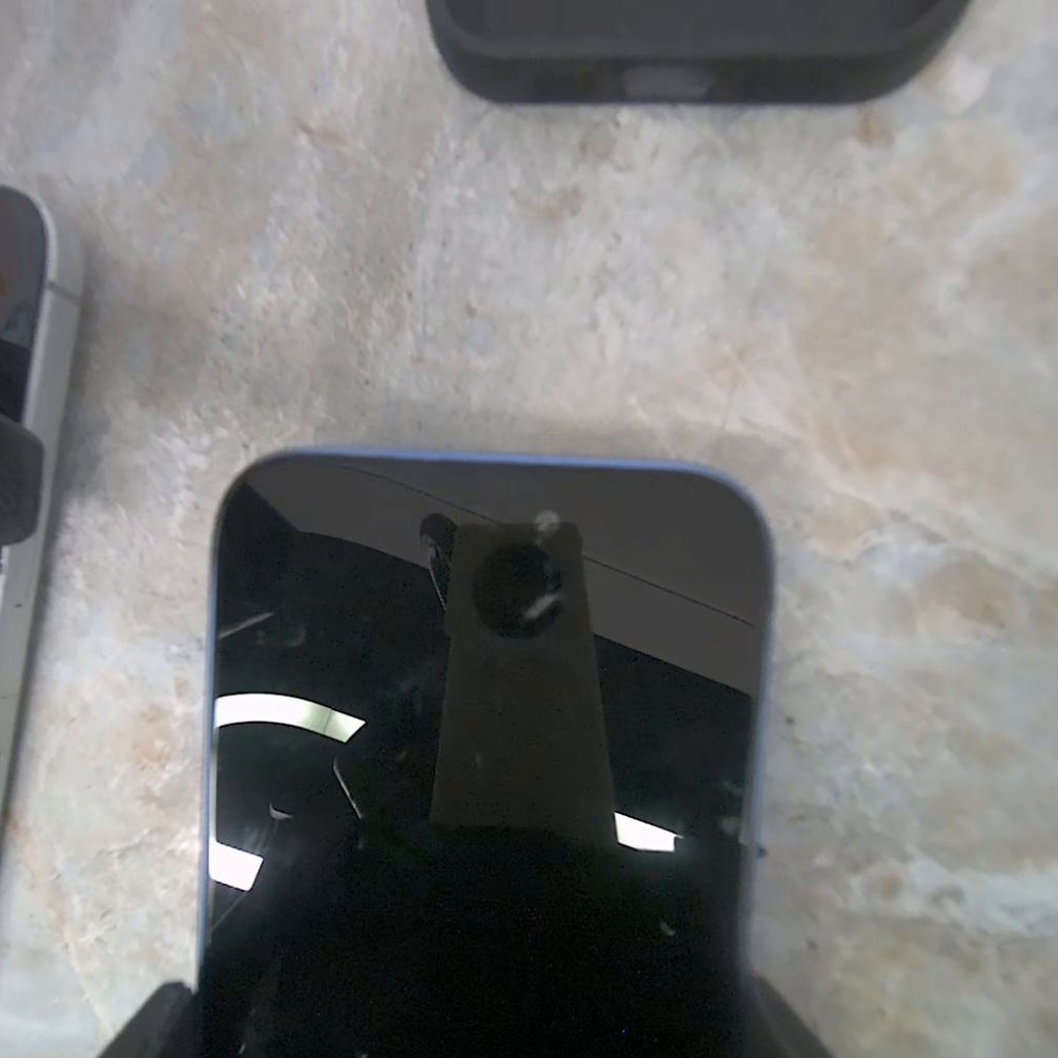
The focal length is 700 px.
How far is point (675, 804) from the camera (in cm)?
8.5
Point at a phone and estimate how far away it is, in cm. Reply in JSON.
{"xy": [444, 885], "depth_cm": 8.8}
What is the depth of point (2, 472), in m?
0.102
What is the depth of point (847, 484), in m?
0.096
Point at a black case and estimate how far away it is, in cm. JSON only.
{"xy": [521, 49], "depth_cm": 10.2}
